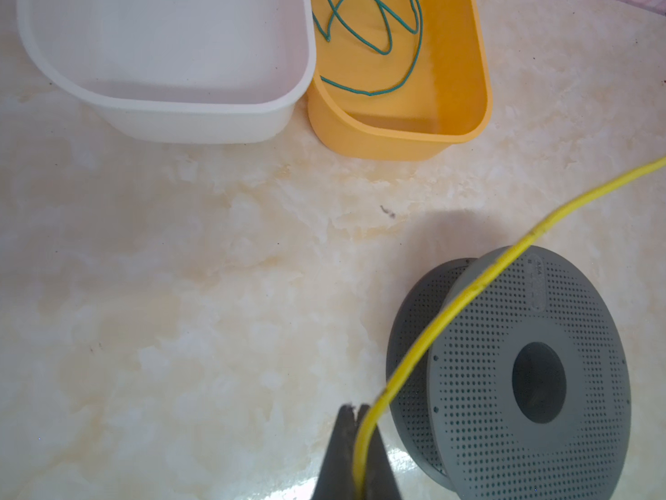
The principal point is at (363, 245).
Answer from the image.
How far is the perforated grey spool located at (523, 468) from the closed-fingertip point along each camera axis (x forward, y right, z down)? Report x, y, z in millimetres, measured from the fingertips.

[119, 120, 93]

